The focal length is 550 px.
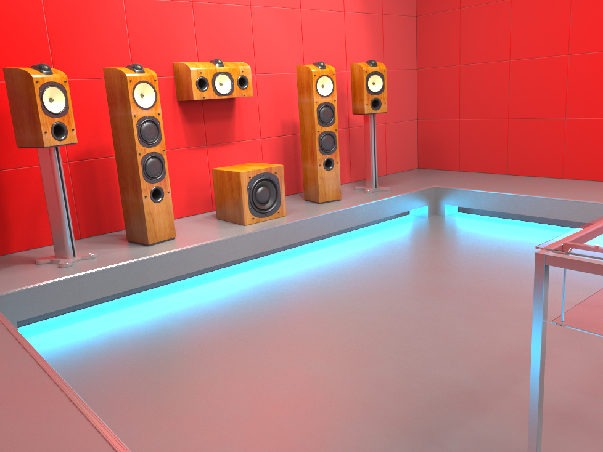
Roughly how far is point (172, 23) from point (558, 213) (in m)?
3.00

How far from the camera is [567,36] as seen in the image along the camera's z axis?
435 cm

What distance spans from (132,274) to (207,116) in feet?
4.98

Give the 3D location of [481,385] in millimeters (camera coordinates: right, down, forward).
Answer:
(656, 582, 1992)

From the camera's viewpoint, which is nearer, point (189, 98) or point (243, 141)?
point (189, 98)

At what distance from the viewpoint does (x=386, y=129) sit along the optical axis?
17.4ft

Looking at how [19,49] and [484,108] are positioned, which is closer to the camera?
[19,49]

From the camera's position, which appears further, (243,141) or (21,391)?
(243,141)

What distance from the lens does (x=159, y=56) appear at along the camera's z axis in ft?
12.2

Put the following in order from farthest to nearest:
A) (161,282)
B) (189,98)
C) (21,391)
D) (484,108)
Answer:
(484,108)
(189,98)
(161,282)
(21,391)

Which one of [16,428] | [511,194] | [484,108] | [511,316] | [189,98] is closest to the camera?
[16,428]

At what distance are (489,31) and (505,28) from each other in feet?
0.50

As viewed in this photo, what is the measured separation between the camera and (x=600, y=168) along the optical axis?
14.3 feet

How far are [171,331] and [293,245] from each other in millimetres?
1485

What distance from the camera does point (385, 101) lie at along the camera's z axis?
14.4 ft

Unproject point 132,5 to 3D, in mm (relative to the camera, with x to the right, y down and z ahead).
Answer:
(-1099, -1435, 3545)

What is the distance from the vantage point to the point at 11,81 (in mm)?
2781

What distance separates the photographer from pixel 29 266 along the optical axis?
2.98 m

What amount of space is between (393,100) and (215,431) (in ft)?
13.6

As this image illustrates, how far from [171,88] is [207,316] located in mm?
1793

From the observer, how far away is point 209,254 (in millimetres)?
3262

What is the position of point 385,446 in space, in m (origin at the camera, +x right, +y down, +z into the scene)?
(0.26, 0.68, 1.68)

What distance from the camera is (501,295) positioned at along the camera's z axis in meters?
2.82
